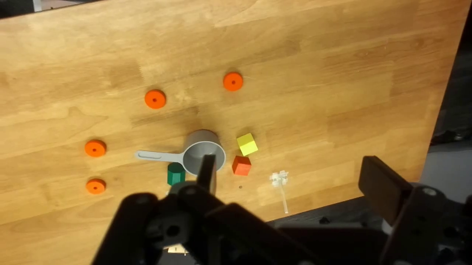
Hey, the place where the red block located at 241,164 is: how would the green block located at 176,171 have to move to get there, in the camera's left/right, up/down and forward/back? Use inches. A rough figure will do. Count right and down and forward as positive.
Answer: (5, 0, 1)
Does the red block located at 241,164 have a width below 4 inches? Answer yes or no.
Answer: yes
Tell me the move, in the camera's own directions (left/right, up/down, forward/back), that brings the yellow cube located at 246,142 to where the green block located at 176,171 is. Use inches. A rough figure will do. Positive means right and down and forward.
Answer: (-6, 2, 0)
